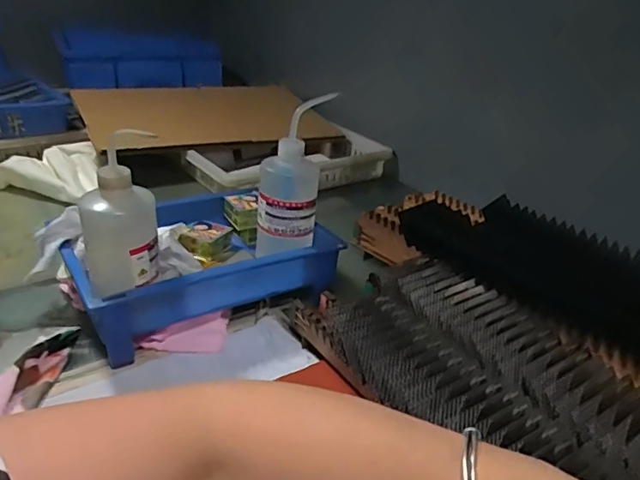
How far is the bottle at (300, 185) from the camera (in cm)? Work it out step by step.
Edge pixels: (305, 101), (278, 252)
Actual span ≈ 18.4 cm
Apparent span = sqrt((305 - 278)^2 + (252 - 101)^2) = 153 px
Focal length ≈ 540 px
Depth = focal length * actual span / apparent span = 540 * 18.4 / 153 = 64.9 cm
